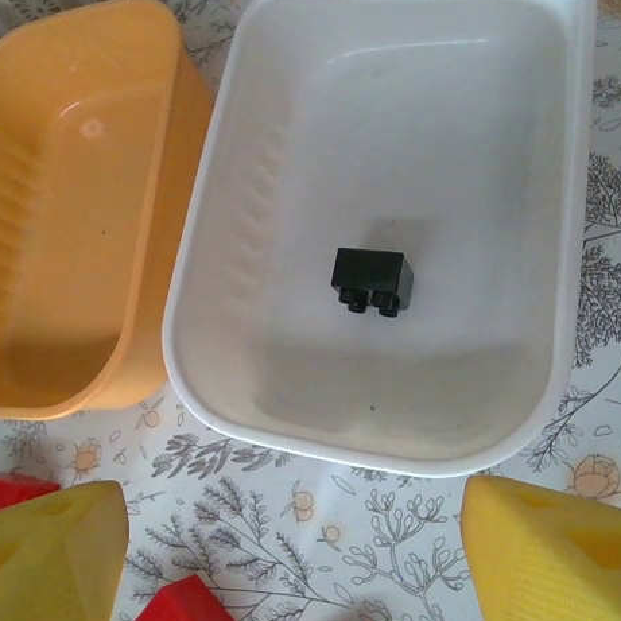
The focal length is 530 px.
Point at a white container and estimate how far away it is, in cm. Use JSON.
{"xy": [408, 117], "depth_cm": 29.1}
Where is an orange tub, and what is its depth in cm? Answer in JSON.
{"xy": [37, 291], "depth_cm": 34.9}
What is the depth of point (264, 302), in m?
0.288
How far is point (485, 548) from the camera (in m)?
0.085
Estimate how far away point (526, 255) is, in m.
0.250
